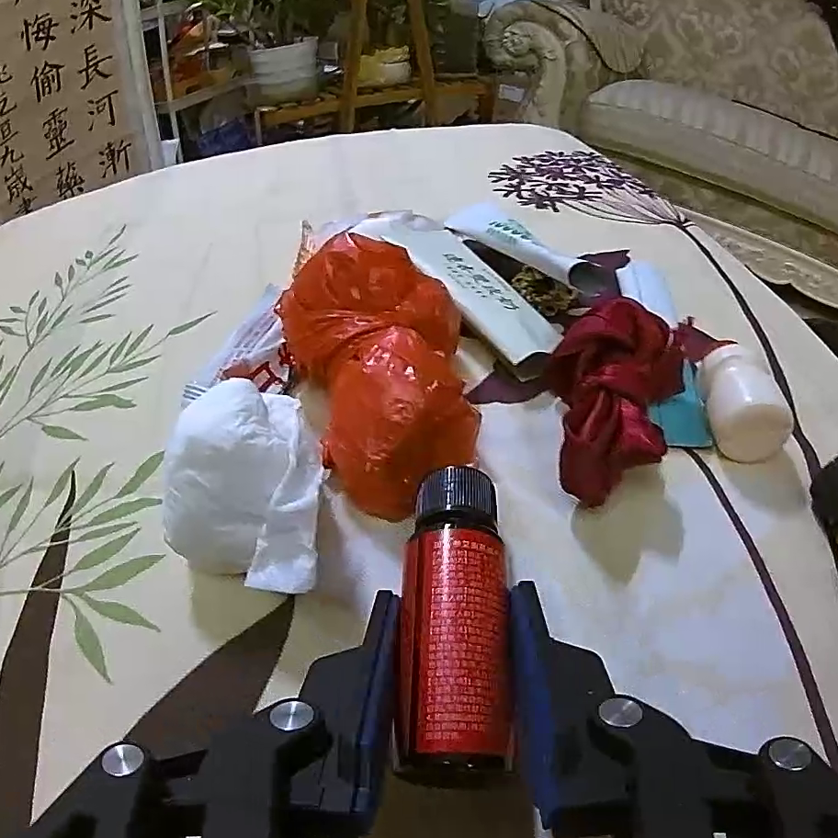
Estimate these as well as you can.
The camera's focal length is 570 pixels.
### How wide is the small red bottle at pixel (454, 716) from the gripper's point of view? Answer in a sentence.
The true width of the small red bottle at pixel (454, 716) is 2.1 centimeters.

### Which is closest to the camera between the small red bottle at pixel (454, 716) and the orange plastic bag at pixel (372, 330)? Answer in a sentence.
Depth-wise, of the small red bottle at pixel (454, 716) and the orange plastic bag at pixel (372, 330), the nearer is the small red bottle.

